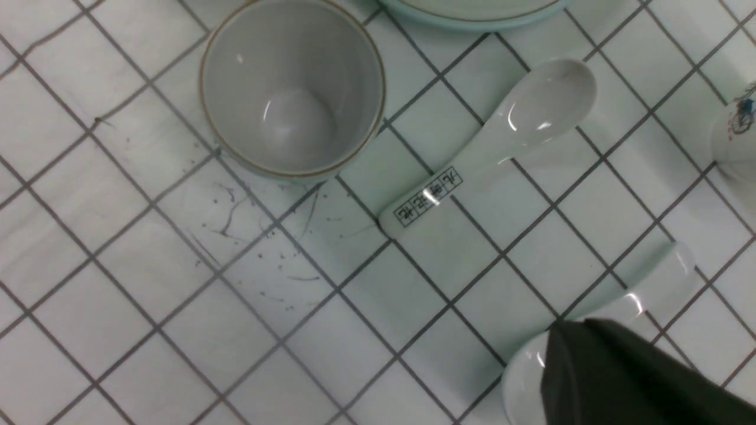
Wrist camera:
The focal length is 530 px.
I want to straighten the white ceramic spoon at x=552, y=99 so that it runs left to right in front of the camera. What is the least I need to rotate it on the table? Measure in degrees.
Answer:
Approx. 32°
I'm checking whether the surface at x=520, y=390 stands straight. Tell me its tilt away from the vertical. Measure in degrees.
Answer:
Approx. 89°
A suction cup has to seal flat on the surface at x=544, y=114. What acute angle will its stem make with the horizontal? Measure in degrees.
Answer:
Approx. 61°
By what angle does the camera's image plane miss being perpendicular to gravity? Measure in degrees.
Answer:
Approx. 8°
